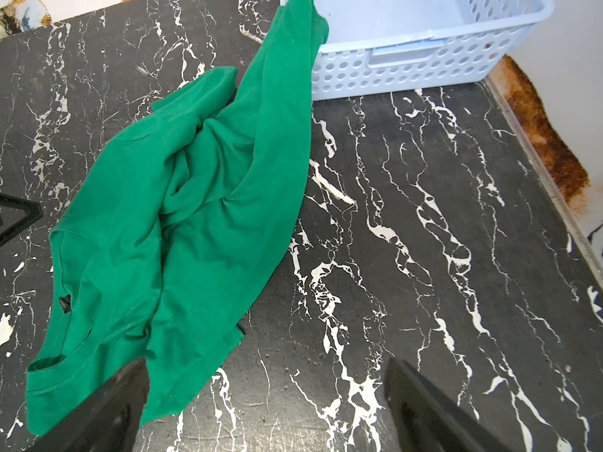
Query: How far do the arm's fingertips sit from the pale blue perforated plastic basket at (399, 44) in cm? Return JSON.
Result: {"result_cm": 30.6}
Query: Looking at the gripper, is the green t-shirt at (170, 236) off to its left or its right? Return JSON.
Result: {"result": "left"}
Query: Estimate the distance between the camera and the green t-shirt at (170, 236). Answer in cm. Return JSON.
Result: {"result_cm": 30.3}
